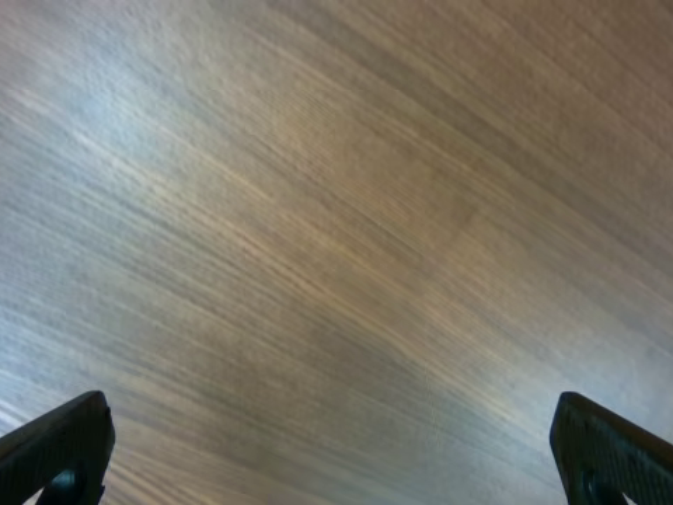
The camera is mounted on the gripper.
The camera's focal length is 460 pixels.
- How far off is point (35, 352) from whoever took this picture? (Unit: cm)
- approximately 22.1 cm
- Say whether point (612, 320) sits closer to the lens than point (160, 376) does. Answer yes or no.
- no
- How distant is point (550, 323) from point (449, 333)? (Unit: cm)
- approximately 7.0 cm
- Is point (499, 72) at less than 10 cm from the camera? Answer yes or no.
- no
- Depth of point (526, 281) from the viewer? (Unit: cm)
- approximately 27.9 cm
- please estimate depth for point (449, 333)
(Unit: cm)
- approximately 27.0 cm
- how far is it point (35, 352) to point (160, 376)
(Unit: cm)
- approximately 6.0 cm
